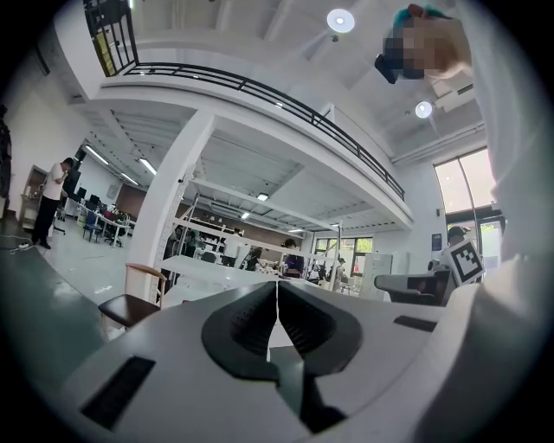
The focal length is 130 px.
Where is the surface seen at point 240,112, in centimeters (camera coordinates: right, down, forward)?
(-42.0, -125.1, 126.5)

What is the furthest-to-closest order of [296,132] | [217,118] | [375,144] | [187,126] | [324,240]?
[324,240], [375,144], [296,132], [217,118], [187,126]

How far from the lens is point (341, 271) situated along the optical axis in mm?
3803

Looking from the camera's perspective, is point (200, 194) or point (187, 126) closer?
point (187, 126)

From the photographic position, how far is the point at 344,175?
5.743 ft

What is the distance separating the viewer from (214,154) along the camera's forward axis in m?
2.29

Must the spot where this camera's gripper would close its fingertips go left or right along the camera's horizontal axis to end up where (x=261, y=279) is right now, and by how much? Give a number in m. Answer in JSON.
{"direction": "left", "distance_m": 0.178}

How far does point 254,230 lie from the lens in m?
5.34

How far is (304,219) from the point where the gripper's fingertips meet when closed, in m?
1.44

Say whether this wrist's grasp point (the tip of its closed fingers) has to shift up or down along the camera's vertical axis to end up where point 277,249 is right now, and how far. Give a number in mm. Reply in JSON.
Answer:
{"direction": "down", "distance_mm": 272}

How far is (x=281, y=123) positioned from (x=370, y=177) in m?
1.76

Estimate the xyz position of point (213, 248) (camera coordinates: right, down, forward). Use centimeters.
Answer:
(-272.5, 130.2, 531.6)

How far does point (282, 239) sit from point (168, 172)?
4838 mm

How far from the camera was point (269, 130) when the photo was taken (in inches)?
54.25

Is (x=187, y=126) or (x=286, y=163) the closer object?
(x=187, y=126)

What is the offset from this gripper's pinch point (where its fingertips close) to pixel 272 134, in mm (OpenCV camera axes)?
(-52, -1047, 1272)

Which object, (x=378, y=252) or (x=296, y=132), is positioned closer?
(x=296, y=132)

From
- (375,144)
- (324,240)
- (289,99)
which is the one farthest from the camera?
(324,240)

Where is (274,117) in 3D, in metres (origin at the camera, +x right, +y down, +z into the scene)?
(-0.014, -1.271, 1.392)

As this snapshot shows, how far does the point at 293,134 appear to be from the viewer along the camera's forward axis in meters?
1.50

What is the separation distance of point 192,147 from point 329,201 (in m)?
3.05

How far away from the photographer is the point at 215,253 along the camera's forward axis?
13.435 feet

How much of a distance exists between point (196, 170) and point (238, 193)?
7.502ft

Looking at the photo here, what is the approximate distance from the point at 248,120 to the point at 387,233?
4.88 meters

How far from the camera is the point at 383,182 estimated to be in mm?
2136

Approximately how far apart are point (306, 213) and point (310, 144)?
2903 mm

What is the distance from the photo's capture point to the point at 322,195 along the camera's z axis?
2.97 meters
